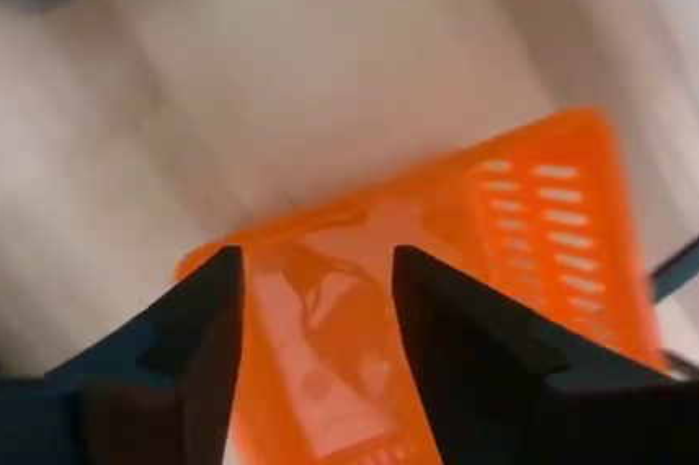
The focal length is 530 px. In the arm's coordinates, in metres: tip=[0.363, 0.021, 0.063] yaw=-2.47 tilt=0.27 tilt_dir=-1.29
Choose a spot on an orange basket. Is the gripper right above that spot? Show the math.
Orange basket: pixel (492, 237)
Spot straight below the gripper: (283, 204)
Offset right in the image ≈ 0.070 m
Offset up in the image ≈ -0.010 m
Image right, in the arm's axes = (cos(yaw), sin(yaw)) = (cos(-2.47), sin(-2.47)) = (-0.783, -0.622)
Image up, in the arm's axes = (-sin(yaw), cos(yaw)) = (0.622, -0.783)
Move = offset right * image right + offset up * image up = 0.070 * (-0.783, -0.622) + (-0.010) * (0.622, -0.783) = (-0.061, -0.036) m
Goal = tip + move = (0.363, 0.021) + (-0.061, -0.036) = (0.302, -0.015) m
Distance to move = sqrt((-0.061)^2 + (-0.036)^2) = 0.071 m
Lined up (within 0.02 m)? 0.071 >= 0.02, so no
